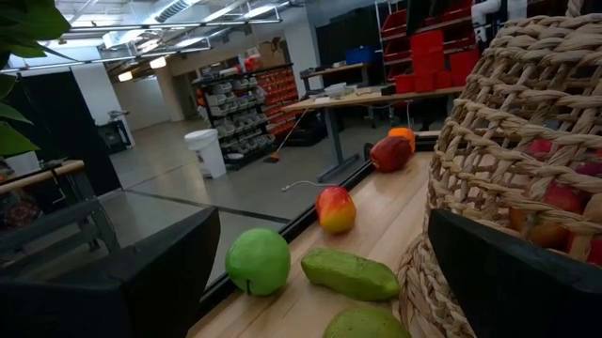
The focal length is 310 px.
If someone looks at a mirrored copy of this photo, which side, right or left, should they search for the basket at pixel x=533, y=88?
left

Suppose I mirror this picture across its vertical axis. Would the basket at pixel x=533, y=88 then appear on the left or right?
left

